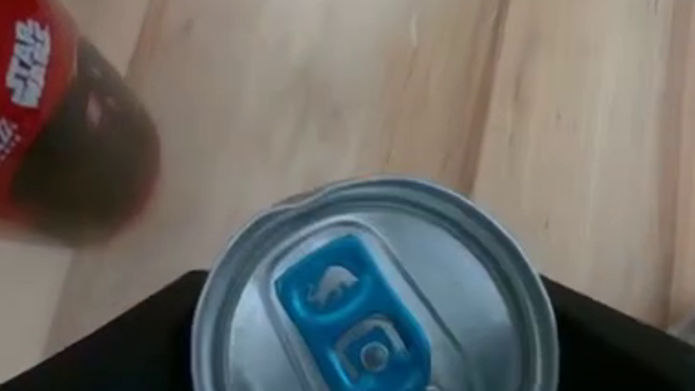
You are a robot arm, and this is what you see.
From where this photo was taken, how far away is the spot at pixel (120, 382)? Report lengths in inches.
2.6 in.

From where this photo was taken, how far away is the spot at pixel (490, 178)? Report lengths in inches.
9.0 in.

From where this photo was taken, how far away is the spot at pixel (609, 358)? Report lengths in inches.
3.0 in.

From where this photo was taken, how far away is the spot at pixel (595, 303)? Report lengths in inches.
3.6 in.

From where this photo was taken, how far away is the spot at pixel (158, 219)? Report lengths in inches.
8.5 in.

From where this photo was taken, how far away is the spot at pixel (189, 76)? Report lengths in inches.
8.8 in.

